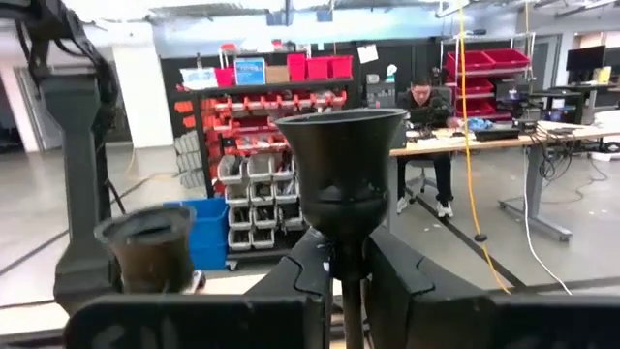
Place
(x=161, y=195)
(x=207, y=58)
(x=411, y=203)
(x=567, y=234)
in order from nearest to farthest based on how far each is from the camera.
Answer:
(x=567, y=234), (x=411, y=203), (x=161, y=195), (x=207, y=58)

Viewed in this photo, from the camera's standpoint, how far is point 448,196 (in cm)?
285.1

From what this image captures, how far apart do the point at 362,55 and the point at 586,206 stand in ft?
10.778

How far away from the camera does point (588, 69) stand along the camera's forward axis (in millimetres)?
3911

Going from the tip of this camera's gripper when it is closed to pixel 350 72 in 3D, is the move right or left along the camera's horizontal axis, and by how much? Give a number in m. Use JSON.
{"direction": "right", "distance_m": 0.237}

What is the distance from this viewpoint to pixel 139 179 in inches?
172.90

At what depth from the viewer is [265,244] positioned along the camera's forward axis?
6.986ft

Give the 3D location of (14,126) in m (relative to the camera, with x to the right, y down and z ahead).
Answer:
(-5.179, -0.873, 5.408)

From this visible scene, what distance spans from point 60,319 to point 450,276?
680 millimetres

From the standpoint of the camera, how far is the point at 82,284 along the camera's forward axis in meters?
0.388

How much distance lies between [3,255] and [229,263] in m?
1.985

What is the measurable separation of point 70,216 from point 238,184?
1.662 m

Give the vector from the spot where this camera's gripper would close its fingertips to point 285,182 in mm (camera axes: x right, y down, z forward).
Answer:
(-180, 22, 1964)

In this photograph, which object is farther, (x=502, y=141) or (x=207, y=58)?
(x=207, y=58)

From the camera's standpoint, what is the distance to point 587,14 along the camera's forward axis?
15.455ft

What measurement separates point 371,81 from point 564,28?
10.104ft

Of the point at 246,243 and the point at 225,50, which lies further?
the point at 225,50

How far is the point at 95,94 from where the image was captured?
0.407 meters

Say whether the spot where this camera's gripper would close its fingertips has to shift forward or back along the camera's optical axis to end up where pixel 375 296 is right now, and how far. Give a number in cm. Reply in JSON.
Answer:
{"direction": "back", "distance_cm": 3.1}

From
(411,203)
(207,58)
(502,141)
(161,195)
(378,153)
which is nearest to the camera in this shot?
(378,153)

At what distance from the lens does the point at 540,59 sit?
4.799 m

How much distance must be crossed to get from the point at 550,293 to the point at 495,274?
0.281m

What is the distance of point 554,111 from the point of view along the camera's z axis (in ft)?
13.296

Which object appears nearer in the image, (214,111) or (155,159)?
(214,111)

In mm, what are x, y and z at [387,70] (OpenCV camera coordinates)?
(1159, -1617, 4752)

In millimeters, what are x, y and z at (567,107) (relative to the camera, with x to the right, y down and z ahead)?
(3336, -903, 4028)

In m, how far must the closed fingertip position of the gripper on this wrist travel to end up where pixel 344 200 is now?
0.030
